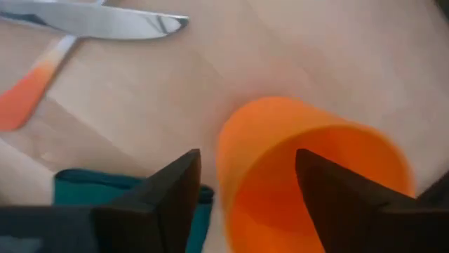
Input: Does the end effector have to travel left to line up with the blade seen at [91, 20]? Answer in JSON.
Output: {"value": true}
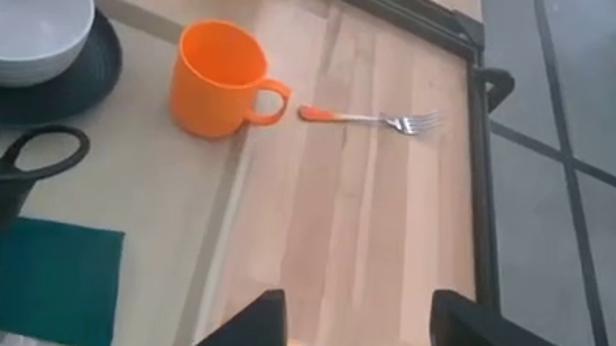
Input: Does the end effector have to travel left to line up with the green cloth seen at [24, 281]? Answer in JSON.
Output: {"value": true}
